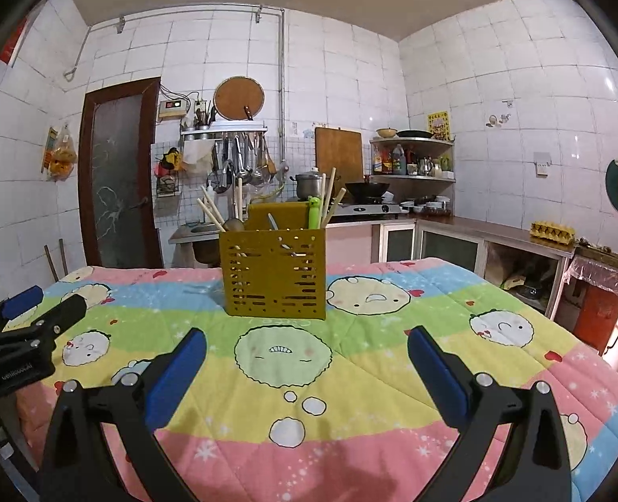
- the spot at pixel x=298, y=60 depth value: 156.8 cm.
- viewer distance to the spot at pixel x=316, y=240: 32.6 cm.
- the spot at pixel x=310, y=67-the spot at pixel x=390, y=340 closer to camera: The spot at pixel x=390, y=340.
